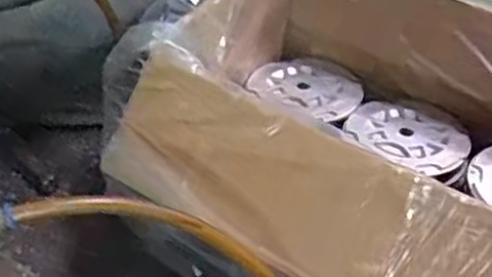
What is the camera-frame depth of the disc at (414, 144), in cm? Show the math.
Edge pixels: (353, 111), (468, 158)
Actual size across the line of sight ≈ 13.9 cm
Apparent size = √((468 - 353)² + (158 - 111)²) = 124 px
Focal length ≈ 710 px
Distance from the camera = focal length · actual size / apparent size = 710 · 13.9 / 124 = 79.6 cm
